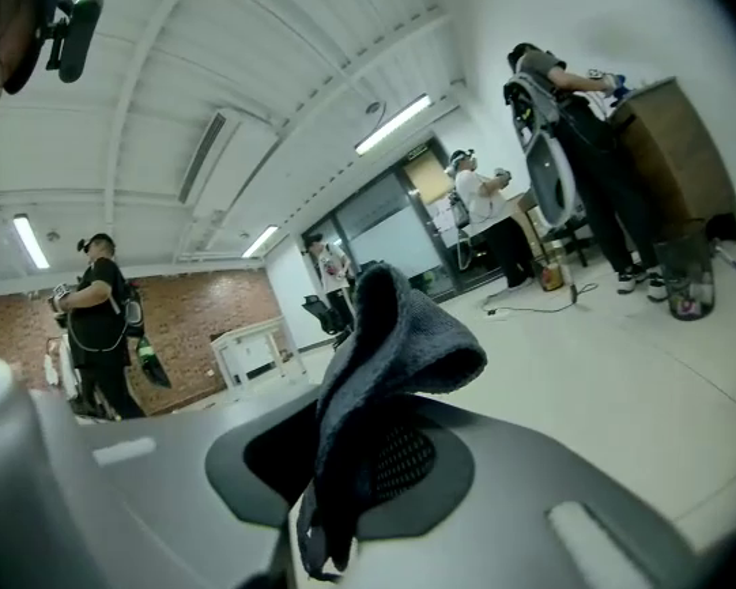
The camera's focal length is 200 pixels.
### Estimate the true distance between the spot at pixel 199,216 and the spot at pixel 418,259. I need it in cm.
360 centimetres

### In this picture, how far from the camera is the spot at pixel 418,259 in cm?
351 centimetres

### does the spot at pixel 225,291 sit further than 200 centimetres away from the lens
Reply YES or NO.
YES

